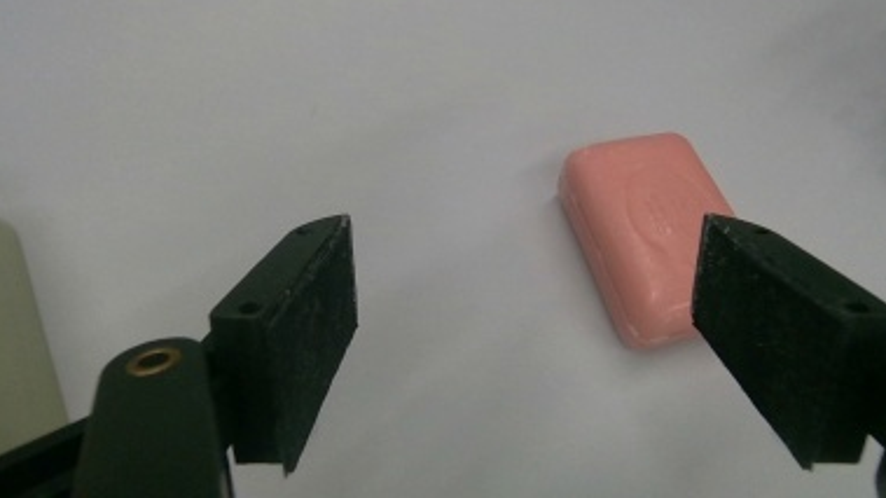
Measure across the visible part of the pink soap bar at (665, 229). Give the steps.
Physical span ≈ 5.3 cm
Edges: (589, 261), (725, 205)
Span in the image = √((725 − 589)² + (261 − 205)²) = 147 px
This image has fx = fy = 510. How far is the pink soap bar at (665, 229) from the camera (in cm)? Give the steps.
Distance = focal length × physical span ÷ span in the image = 510 × 5.3 ÷ 147 = 18.4 cm
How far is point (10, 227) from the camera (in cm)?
18.5
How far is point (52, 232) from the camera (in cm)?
18.9
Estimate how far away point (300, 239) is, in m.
0.089
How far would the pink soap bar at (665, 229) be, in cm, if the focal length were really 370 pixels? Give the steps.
Distance = focal length × physical span ÷ span in the image = 370 × 5.3 ÷ 147 = 13.3 cm
